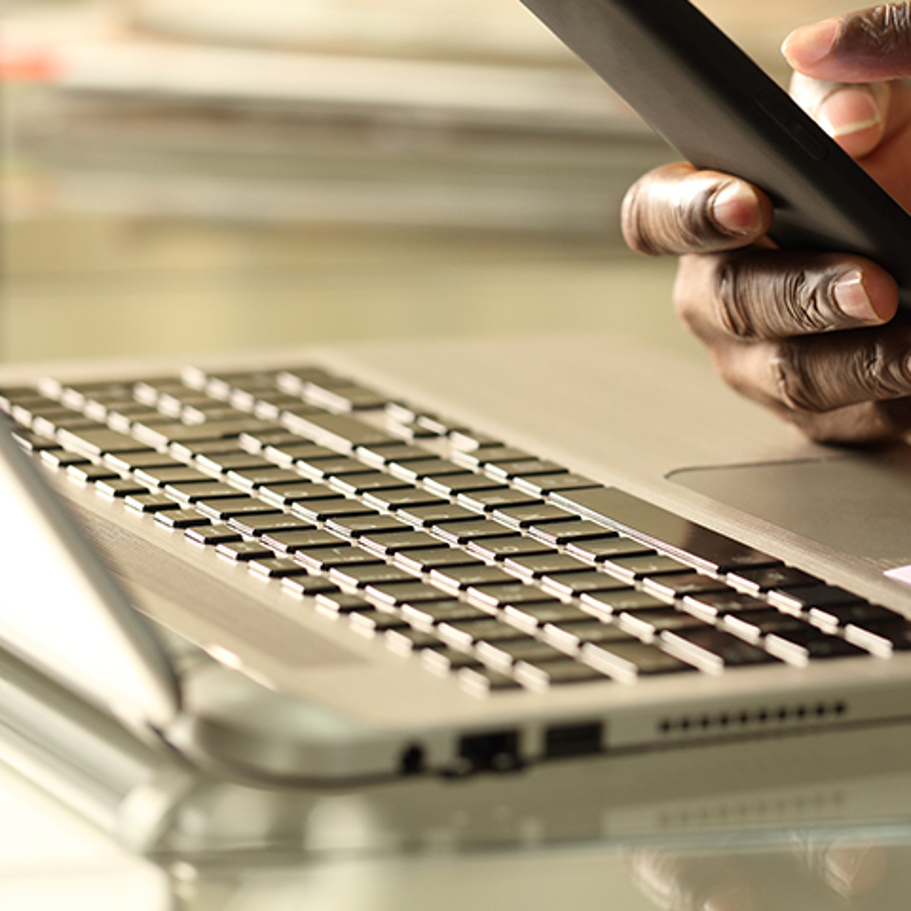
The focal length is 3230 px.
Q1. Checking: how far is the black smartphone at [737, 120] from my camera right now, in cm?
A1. 67.2

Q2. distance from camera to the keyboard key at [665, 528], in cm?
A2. 65.8

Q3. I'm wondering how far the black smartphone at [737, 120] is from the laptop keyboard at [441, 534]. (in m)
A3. 0.106

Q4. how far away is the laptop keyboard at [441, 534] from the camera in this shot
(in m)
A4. 0.646

